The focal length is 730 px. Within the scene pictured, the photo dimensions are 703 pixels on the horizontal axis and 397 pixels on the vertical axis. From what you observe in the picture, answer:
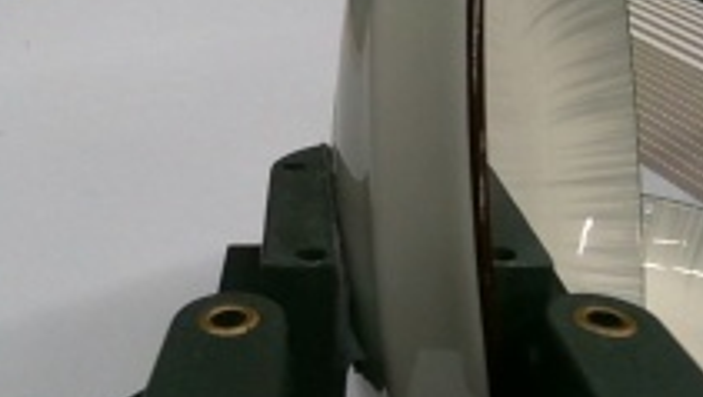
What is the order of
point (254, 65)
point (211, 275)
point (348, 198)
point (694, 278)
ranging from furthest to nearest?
point (254, 65) > point (694, 278) > point (211, 275) > point (348, 198)

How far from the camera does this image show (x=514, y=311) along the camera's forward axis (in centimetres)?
8.3

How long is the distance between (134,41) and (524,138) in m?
0.276

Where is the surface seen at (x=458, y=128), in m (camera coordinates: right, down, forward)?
(0.010, -0.007, 0.072)

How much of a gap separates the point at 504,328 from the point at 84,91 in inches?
12.67

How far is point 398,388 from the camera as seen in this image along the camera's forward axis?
0.077 m

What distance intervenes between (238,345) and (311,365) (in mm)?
15

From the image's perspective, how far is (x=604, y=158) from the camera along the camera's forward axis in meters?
0.219

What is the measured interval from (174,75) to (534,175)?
0.781 ft

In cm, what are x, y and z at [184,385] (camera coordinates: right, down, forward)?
(-1.5, 1.6, 6.3)

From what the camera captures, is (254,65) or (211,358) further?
(254,65)

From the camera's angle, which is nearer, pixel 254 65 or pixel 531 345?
pixel 531 345

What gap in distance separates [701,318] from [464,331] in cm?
25.3

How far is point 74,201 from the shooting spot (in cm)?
29.1

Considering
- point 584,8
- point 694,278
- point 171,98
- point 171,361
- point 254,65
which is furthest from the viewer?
point 254,65

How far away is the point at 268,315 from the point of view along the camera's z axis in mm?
74

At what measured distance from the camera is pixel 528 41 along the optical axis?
0.201 meters

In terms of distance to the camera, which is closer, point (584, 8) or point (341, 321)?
point (341, 321)

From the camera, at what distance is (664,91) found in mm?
472

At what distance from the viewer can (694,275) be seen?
29.6cm

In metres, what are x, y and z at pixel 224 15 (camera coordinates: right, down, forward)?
(-0.082, -0.118, 0.457)

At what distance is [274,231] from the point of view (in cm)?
8.8
